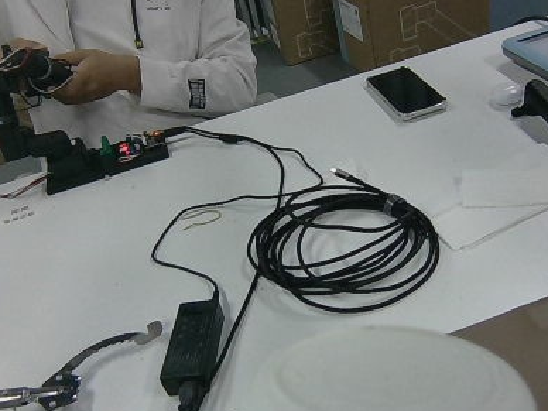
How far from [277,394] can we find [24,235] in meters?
0.930

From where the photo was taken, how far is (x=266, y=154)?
1.012 metres

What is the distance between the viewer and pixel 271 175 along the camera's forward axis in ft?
3.153

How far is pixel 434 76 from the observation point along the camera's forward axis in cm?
109.5

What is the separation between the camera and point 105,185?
3.422 feet

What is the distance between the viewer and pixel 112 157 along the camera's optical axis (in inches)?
42.55

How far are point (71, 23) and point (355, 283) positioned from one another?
88.3cm

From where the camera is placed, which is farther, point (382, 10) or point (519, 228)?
point (382, 10)

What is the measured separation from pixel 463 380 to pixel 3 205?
3.433ft

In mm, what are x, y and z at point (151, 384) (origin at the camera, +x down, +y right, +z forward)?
(185, -125, 685)

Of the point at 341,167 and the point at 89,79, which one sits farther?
the point at 89,79

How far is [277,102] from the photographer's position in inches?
45.09

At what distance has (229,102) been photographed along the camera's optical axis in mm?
1324

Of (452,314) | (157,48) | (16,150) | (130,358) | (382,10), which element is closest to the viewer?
(452,314)

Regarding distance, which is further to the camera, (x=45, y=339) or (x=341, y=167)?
(x=341, y=167)

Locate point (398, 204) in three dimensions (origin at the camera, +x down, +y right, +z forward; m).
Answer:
(-0.002, 0.156, 0.810)

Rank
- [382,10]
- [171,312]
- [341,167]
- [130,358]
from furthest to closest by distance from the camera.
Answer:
[382,10] → [341,167] → [171,312] → [130,358]

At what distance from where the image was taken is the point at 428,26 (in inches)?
105.52

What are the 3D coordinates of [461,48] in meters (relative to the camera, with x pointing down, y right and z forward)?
(-0.280, 0.334, 1.158)

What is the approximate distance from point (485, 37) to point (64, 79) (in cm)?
74.1

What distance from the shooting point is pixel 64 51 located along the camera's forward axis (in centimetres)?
132.3

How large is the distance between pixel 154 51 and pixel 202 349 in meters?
0.809

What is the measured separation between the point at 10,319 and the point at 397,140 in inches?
22.46
